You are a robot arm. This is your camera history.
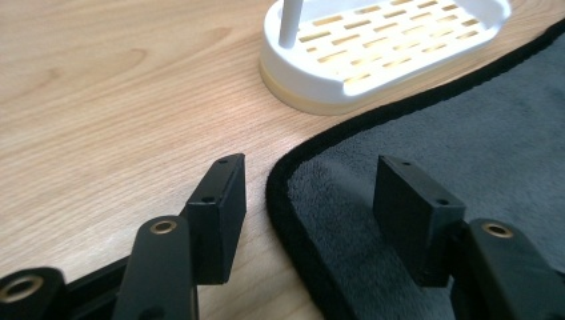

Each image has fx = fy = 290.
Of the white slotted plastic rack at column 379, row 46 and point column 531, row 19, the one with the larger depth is point column 531, row 19.
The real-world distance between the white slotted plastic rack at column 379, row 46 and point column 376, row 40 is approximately 0.4cm.
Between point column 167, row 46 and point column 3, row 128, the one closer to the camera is point column 3, row 128.
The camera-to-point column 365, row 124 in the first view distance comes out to 14.6cm.
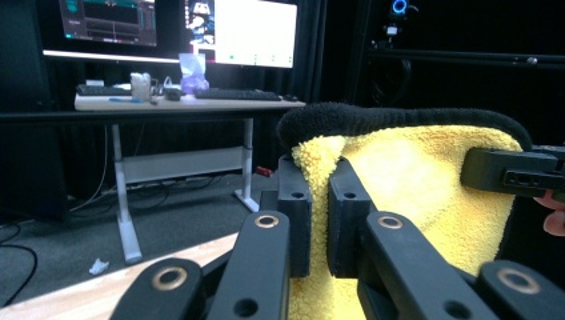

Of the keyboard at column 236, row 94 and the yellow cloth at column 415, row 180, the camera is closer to the yellow cloth.
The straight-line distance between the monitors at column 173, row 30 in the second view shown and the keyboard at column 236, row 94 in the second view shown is 45.0cm.
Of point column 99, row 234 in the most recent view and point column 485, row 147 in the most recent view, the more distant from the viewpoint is point column 99, row 234 in the most recent view.
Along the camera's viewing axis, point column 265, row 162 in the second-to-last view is 13.1cm out.
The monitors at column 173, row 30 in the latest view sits 145.7cm from the camera.
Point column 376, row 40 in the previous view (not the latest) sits 16.7cm from the camera.
